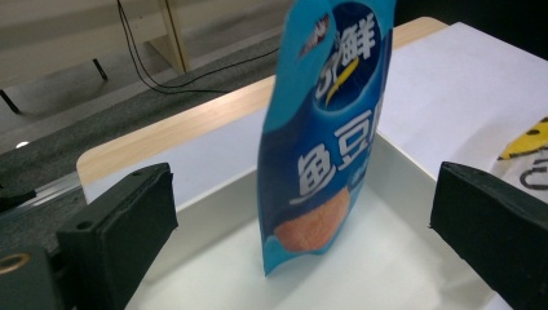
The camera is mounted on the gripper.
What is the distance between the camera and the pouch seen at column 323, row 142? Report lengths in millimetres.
about 183 mm

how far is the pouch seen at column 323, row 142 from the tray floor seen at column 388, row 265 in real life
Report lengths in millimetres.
about 186 mm

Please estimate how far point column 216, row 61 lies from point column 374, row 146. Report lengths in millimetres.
about 1449 mm

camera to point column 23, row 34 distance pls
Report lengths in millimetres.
about 1008 mm

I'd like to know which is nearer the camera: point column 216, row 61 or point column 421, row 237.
point column 421, row 237

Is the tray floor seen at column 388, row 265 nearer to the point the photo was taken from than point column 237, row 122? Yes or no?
yes

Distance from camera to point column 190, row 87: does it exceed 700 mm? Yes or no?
yes

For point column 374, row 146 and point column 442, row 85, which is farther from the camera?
point column 442, row 85

